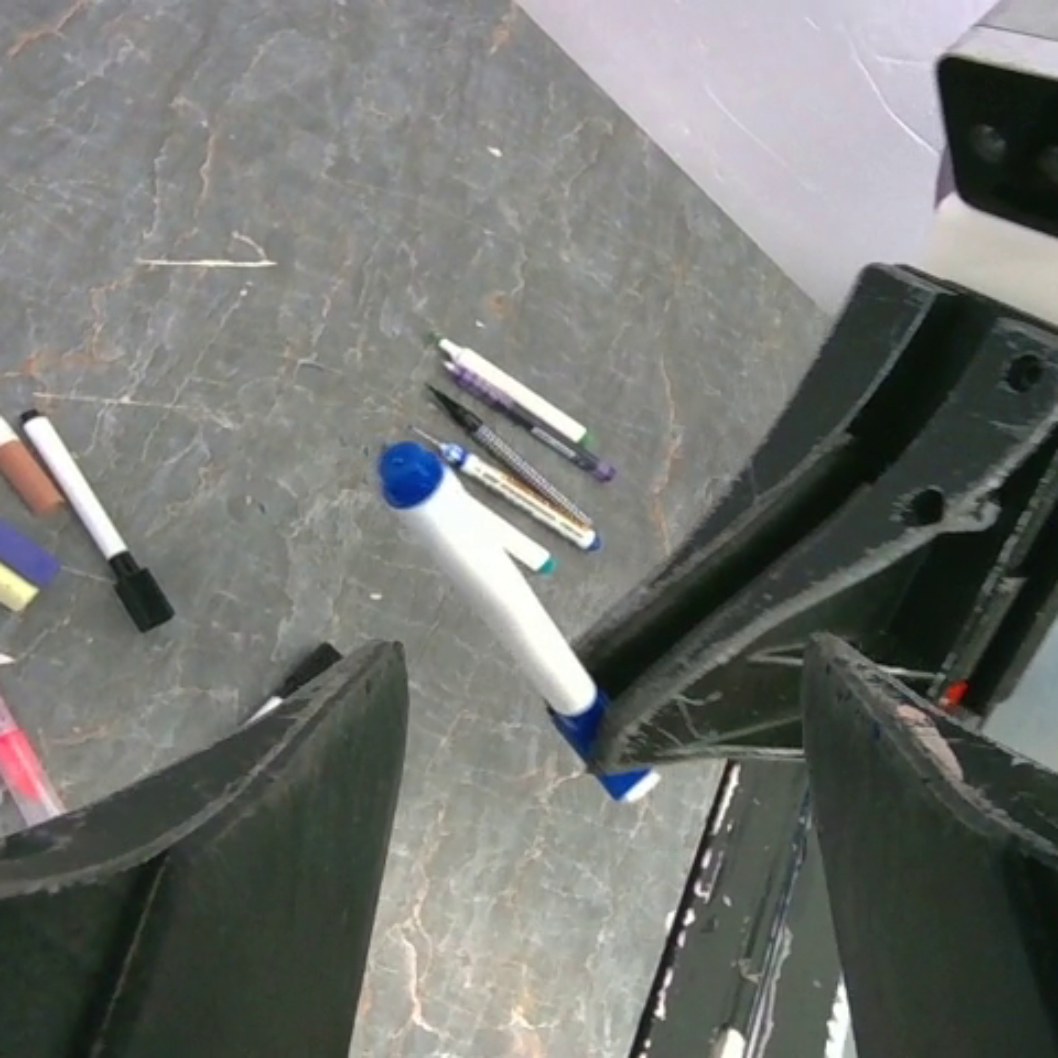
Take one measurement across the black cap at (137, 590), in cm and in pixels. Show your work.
Real span ≈ 3.3 cm
Opposite edges: (117, 556), (158, 624)
Apparent span = √((158 - 117)² + (624 - 556)²) = 79 px
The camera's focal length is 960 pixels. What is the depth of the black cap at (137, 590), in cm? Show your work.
Distance = focal length × real span / apparent span = 960 × 3.3 / 79 = 40.1 cm
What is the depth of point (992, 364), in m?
0.193
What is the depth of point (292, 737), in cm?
9.9
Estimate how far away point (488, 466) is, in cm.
52.7
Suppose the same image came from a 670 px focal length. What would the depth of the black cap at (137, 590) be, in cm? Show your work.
Distance = focal length × real span / apparent span = 670 × 3.3 / 79 = 28.0 cm
